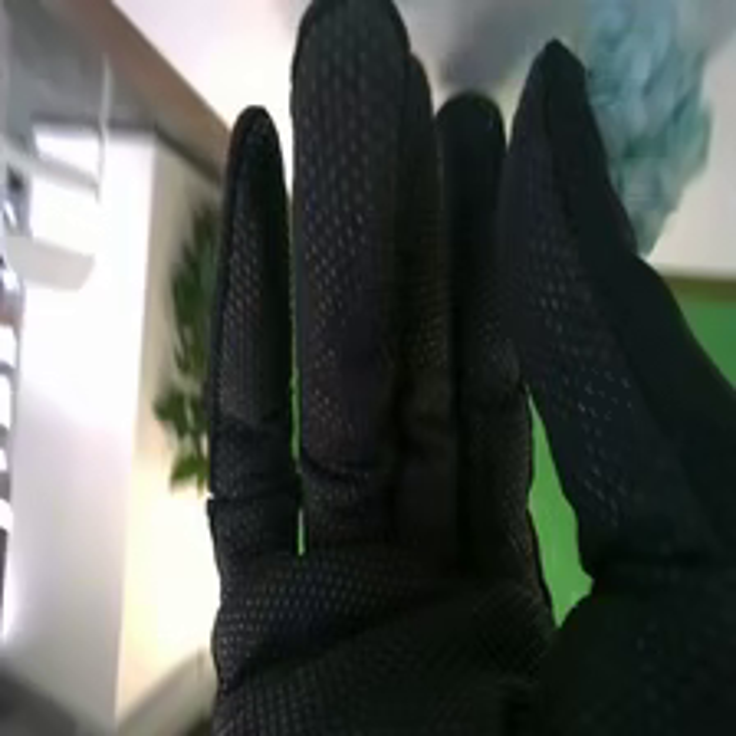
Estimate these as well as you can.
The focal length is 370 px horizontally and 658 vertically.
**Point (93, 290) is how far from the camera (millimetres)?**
Roughly 2600 mm

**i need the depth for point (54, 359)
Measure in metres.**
Roughly 2.663 m

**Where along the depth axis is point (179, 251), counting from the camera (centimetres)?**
Roughly 269.6 cm

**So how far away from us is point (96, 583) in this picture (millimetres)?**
Roughly 2574 mm

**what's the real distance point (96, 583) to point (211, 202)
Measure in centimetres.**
Roughly 175.2 cm

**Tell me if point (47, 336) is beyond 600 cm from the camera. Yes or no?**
No

